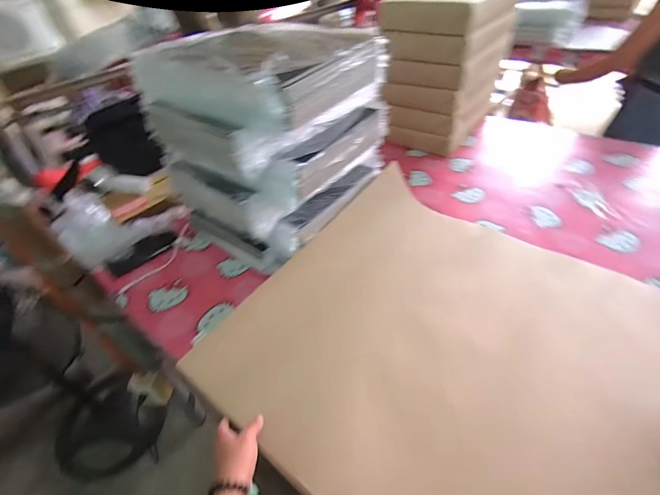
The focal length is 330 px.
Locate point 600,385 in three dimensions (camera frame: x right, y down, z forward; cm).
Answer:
(41.3, 21.0, 50.9)

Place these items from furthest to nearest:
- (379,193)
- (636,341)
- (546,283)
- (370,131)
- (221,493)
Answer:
1. (379,193)
2. (370,131)
3. (546,283)
4. (636,341)
5. (221,493)

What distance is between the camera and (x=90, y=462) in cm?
119.0

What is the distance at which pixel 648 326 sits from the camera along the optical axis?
0.50m

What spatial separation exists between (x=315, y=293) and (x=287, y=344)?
0.418ft

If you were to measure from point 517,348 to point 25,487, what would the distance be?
6.127 feet

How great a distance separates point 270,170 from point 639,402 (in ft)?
2.15

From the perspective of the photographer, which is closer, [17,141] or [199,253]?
[199,253]

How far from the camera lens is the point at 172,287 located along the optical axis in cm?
71.4

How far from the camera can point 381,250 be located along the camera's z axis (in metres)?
0.78

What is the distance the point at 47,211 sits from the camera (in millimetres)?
706

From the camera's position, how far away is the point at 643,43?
1.19 m

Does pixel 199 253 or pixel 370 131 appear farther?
pixel 199 253

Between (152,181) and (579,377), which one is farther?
(152,181)

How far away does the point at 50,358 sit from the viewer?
1.14 m

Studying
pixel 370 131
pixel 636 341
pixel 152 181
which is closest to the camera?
pixel 636 341

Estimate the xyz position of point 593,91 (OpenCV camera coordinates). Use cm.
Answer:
(120.6, -71.3, 152.4)

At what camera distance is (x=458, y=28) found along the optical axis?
79.4 centimetres

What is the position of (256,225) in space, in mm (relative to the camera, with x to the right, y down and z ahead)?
(-134, -40, 609)

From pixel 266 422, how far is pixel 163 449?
103.2 centimetres

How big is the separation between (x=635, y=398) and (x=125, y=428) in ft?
5.13

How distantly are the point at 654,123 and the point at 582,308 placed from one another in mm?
1183

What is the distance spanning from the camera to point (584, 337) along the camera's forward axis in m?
0.53
